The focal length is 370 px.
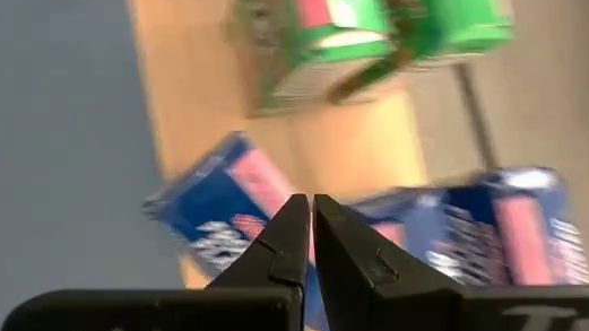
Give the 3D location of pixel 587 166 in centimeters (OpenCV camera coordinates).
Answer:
(145.3, 0.5, 186.6)

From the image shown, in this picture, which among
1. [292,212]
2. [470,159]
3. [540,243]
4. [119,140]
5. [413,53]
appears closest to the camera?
[292,212]

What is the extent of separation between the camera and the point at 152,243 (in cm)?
36.4

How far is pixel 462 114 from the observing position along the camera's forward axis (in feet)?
5.341

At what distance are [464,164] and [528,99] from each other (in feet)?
1.755

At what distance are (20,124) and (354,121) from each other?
0.305 m

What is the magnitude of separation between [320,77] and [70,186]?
0.944ft

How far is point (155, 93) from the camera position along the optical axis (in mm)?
239

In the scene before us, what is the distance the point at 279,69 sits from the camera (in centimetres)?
17.6

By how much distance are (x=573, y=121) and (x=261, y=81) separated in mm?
2189

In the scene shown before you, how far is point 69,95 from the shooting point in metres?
0.353

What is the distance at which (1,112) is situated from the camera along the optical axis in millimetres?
331

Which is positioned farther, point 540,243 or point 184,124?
point 184,124

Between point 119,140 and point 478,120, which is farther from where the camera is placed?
point 478,120

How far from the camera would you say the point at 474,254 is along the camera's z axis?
7.18 inches

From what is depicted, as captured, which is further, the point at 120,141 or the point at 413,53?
the point at 120,141

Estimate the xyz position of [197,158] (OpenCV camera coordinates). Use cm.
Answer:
(-6.4, -0.5, 24.3)

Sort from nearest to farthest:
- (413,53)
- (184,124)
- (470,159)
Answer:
(413,53), (184,124), (470,159)

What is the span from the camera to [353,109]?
290mm

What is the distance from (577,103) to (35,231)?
232.2cm

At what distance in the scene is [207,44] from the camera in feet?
0.835

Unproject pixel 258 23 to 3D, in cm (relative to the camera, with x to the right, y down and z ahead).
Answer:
(-1.9, -7.3, 18.8)

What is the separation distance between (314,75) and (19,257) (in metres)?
0.322
